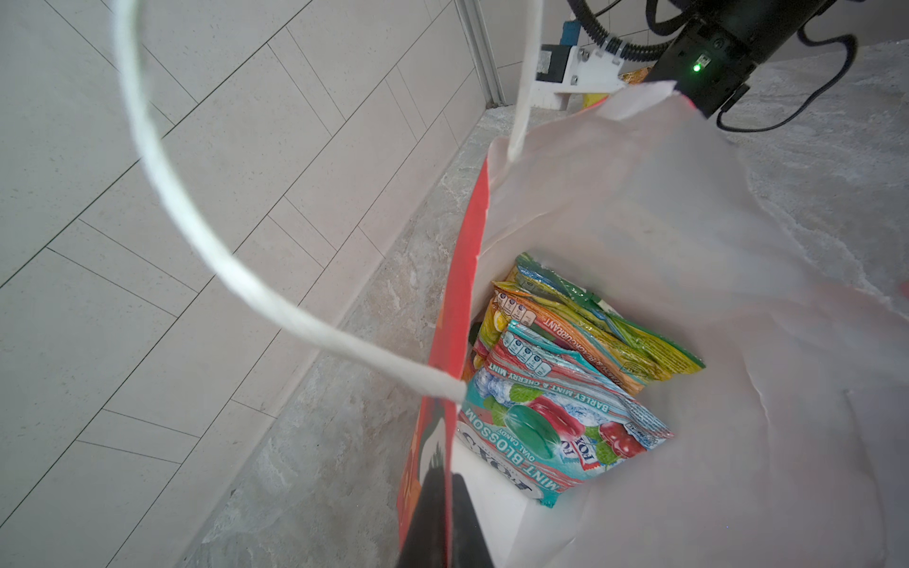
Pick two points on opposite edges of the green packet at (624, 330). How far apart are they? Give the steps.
True span ≈ 18.2 cm
Endpoints: (515, 265), (695, 372)
Span in pixels = √((695 - 515)² + (372 - 265)²) = 209 px
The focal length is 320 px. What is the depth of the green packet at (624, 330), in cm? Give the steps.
Distance = focal length · true span / span in pixels = 320 · 18.2 / 209 = 27.9 cm
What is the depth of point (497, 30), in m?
0.670
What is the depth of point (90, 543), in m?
0.392
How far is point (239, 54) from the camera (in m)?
0.416
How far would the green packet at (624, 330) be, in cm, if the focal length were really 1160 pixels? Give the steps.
Distance = focal length · true span / span in pixels = 1160 · 18.2 / 209 = 101.0 cm
